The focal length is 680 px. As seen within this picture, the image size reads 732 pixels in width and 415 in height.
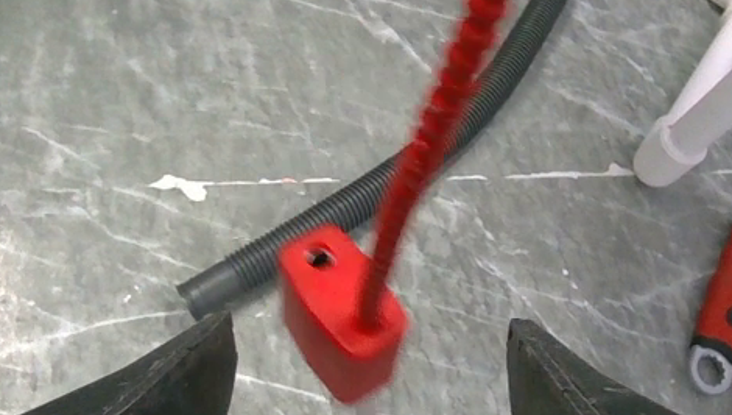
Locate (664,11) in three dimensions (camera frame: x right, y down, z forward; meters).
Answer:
(0.241, -0.157, 0.544)

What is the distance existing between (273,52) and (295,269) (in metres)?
0.331

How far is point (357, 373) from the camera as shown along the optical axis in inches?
6.00

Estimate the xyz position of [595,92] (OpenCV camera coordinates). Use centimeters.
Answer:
(17.1, -8.4, 50.0)

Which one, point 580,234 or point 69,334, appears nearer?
point 69,334

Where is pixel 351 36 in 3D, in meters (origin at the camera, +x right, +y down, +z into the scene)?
(-0.010, -0.118, 0.480)

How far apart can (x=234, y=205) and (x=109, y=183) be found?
0.074 m

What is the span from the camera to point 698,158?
1.418 ft

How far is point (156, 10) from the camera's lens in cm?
46.1

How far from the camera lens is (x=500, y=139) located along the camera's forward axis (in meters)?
0.469

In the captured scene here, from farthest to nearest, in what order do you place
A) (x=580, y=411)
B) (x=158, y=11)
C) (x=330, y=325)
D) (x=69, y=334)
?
(x=158, y=11), (x=69, y=334), (x=330, y=325), (x=580, y=411)

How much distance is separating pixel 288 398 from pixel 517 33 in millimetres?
295

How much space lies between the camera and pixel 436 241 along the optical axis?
0.431 m

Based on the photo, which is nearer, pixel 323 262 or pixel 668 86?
pixel 323 262

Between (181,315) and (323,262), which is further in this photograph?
(181,315)

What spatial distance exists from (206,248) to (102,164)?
3.21 inches

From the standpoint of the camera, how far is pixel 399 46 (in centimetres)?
48.4

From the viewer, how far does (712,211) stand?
0.478 m

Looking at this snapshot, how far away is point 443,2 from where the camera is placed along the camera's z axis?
1.661 ft

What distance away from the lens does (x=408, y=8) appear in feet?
1.634

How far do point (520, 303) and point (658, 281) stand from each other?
0.103m

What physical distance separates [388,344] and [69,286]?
11.34 inches

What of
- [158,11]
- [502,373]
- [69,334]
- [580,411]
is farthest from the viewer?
[158,11]
